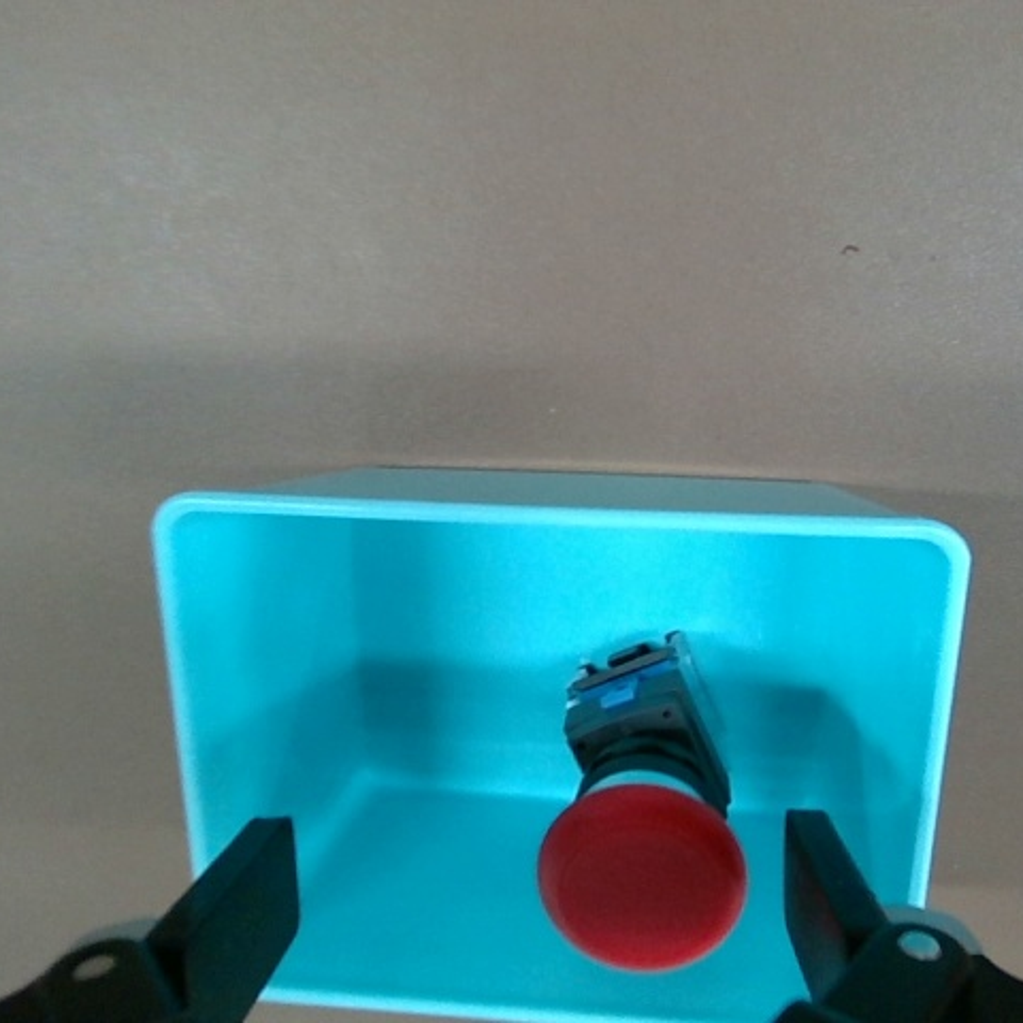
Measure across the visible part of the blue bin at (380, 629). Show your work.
Physical size ~ 14.1 cm
Edge pixels: (180, 736), (943, 757)
Size in pixels = sqrt((943 - 180)**2 + (757 - 736)**2) = 763 px
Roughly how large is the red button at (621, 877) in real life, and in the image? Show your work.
Physical size ~ 3.6 cm
Edge pixels: (540, 877), (744, 877)
Size in pixels = 744 - 540 = 204 px
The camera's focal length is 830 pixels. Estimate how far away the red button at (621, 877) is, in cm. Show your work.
Distance from the camera = focal length * physical size / size in pixels = 830 * 3.6 / 204 = 14.6 cm
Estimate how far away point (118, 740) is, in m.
0.240
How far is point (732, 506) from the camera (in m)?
0.157
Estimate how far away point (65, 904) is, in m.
0.256
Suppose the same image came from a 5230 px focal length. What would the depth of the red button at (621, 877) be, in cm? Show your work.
Distance from the camera = focal length * physical size / size in pixels = 5230 * 3.6 / 204 = 92.3 cm
